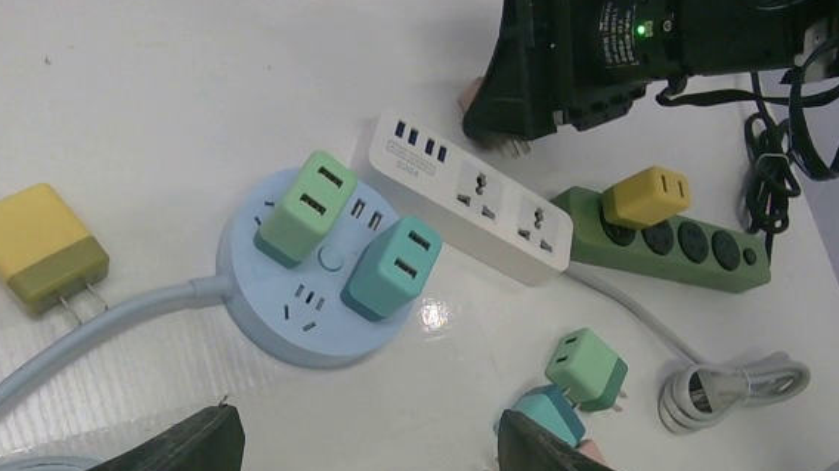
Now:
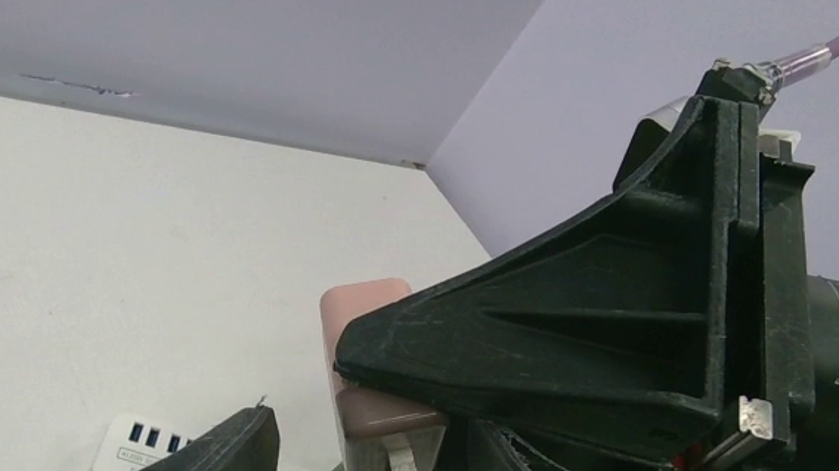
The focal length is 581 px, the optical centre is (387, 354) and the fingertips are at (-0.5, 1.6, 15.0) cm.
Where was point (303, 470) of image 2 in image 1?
[532, 193]
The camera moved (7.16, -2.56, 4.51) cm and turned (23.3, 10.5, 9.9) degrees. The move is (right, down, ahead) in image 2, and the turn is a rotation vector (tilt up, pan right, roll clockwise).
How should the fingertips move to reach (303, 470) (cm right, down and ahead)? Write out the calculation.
Same point in image 1: (532, 193)
Lens distortion: small
With the camera's turn undone = (532, 193) rotated by (-23.3, -10.5, -9.9) degrees = (411, 422)
Shift in x = 411 − 303 = 108 px
Pixels from centre = 411 − 387 = 24 px
Depth = (focal length × move right − pixels from centre × move ahead) / shift = (581 × 7.16 − 24 × 4.51) / 108 = (4159.96 − 108.24) / 108 = 4051.72 / 108 = 37.5 cm
Right of the camera = (x − centre x) × depth / focal length = (303 − 387) × 37.5 / 581 = -5.4 cm
Down from the camera = (y − centre y) × depth / focal length = (470 − 354) × 37.5 / 581 = 7.5 cm
From the fingertips = (right, down, depth) − fingertips = (-5.4, 7.5, 37.5) − (-0.5, 1.6, 15.0) = (-4.9, 5.9, 22.5) cm
Between the fingers? no
